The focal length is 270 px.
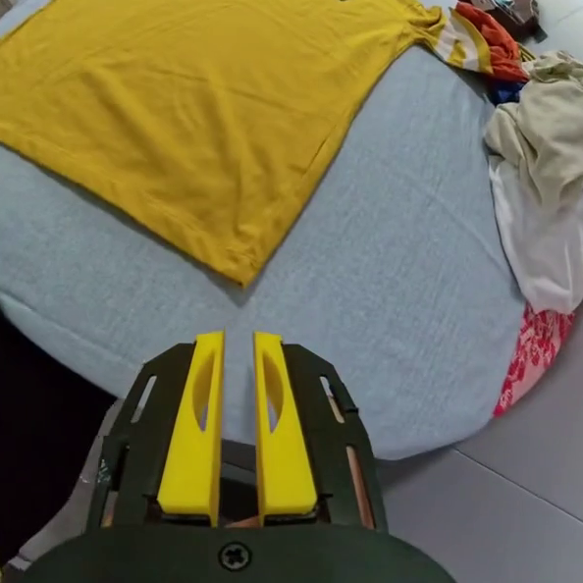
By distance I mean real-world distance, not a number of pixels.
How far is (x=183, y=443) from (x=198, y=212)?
0.675 feet

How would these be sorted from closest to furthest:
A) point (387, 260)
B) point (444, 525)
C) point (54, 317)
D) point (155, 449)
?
1. point (155, 449)
2. point (54, 317)
3. point (387, 260)
4. point (444, 525)

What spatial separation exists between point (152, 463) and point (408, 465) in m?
0.93

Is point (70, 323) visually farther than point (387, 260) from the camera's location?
No

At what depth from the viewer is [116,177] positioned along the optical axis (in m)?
0.21

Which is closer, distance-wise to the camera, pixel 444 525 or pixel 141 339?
pixel 141 339

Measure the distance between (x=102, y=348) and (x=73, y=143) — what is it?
21.5 centimetres

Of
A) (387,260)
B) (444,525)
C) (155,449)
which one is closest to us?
(155,449)

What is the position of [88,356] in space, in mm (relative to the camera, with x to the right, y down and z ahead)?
(-176, 50, 190)

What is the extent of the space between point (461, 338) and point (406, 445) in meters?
0.14

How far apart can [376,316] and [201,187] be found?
20.2cm

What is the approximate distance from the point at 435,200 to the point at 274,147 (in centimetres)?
19.5

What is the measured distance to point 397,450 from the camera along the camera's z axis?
0.26m

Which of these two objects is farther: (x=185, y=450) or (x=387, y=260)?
(x=387, y=260)

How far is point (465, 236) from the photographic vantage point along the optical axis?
31.7 centimetres

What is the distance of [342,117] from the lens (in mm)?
278

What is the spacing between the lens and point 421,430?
0.891 ft

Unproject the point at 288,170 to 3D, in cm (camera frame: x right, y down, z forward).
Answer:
(0.0, -11.5, 25.3)

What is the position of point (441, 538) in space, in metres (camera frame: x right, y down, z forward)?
(0.475, 0.650, 0.510)

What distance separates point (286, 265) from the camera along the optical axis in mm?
247

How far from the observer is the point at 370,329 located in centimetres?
26.3

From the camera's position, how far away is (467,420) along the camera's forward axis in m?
0.29

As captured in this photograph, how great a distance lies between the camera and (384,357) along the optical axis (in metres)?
0.26
